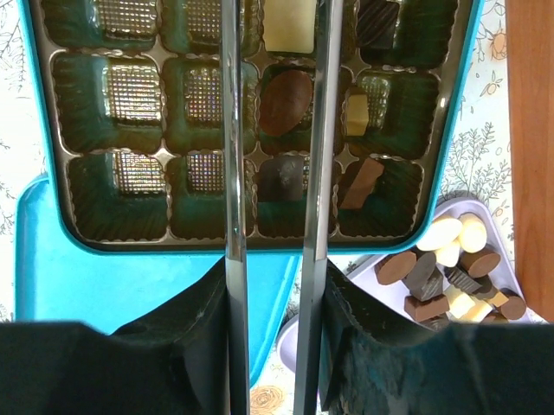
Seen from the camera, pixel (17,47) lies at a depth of 19.2 centimeters.
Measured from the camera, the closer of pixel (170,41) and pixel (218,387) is pixel (218,387).
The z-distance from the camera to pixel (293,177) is 18.2 centimeters.
